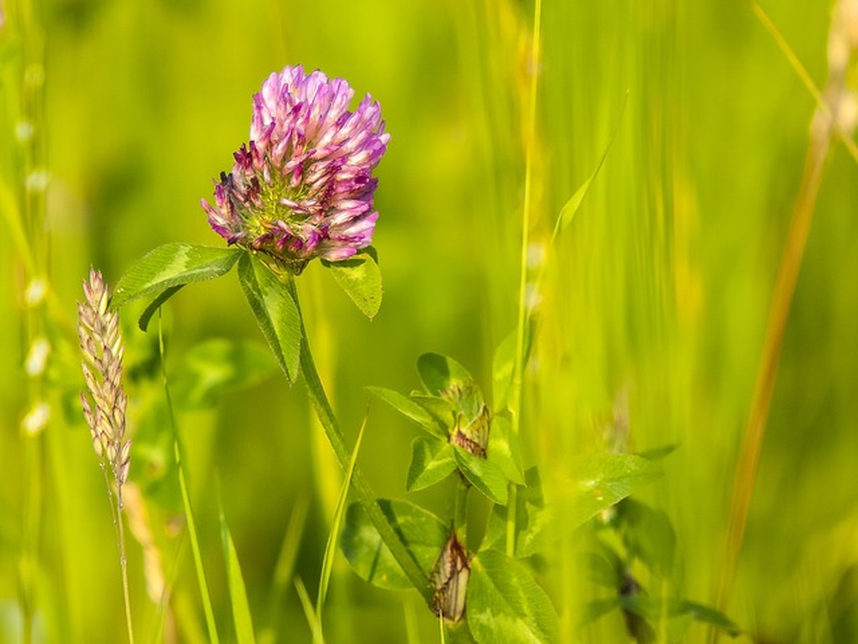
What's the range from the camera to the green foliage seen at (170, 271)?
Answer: 25.6 centimeters.
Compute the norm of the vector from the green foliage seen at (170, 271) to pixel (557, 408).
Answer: 6.0 centimeters.
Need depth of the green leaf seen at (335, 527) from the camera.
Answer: 26.1 centimeters.
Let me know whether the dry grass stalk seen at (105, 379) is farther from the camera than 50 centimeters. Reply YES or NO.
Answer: NO.
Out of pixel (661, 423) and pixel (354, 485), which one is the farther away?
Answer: Pixel (661, 423).
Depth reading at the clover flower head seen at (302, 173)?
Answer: 26.3 centimeters.
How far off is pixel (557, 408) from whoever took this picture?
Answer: 25.5 centimeters.
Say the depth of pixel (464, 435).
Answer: 26.6 centimeters.
